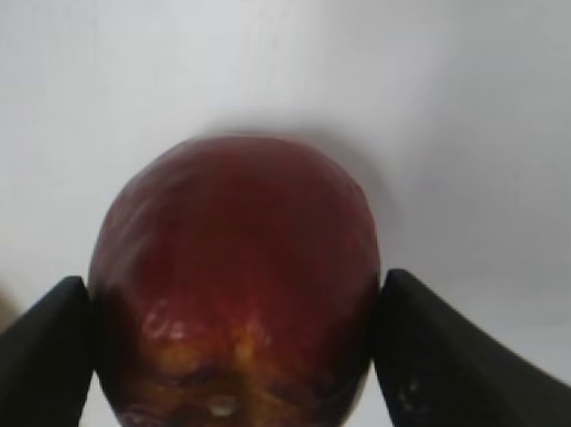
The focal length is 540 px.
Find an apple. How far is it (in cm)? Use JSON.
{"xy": [234, 281], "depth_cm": 9.4}
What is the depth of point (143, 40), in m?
0.143
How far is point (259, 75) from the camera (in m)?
0.143
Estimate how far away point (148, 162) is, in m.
0.159
